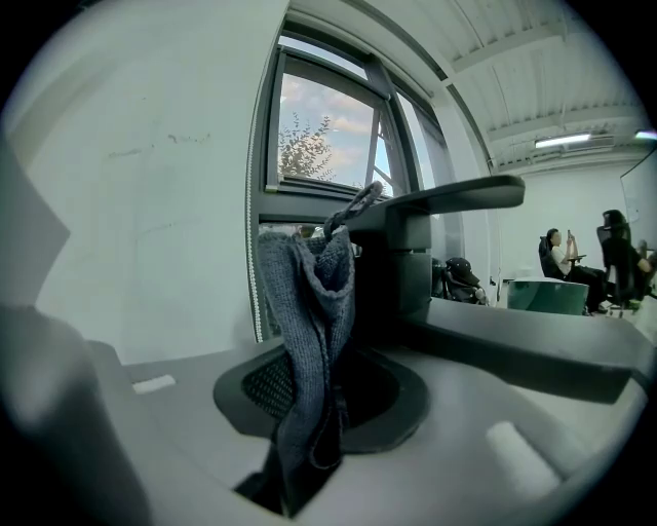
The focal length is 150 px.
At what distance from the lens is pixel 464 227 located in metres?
1.10

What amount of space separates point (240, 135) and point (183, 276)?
5.80 inches

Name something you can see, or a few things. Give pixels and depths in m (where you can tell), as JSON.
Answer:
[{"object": "window", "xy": [313, 134]}, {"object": "blue-grey knitted cloth", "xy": [306, 318], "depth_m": 0.074}, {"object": "sink faucet", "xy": [407, 272]}]

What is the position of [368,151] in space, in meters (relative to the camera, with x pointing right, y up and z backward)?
(0.225, 0.560, -0.693)

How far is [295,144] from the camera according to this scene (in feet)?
1.62

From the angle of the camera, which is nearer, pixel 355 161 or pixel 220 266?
pixel 220 266

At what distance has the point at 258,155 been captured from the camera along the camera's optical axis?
33.2cm

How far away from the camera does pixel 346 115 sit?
0.64 meters

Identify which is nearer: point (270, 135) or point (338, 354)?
point (338, 354)

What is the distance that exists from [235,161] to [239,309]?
0.459 ft

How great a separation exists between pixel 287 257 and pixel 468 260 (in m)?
1.64

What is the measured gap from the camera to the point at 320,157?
1.806 ft

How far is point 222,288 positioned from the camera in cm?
12.0

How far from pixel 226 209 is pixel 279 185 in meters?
0.33

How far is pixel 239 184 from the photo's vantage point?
12.6 cm

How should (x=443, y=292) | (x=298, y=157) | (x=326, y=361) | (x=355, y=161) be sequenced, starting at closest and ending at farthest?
(x=326, y=361) → (x=298, y=157) → (x=355, y=161) → (x=443, y=292)

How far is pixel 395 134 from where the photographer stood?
0.72 metres

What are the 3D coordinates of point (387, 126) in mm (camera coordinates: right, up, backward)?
(386, 815, -740)
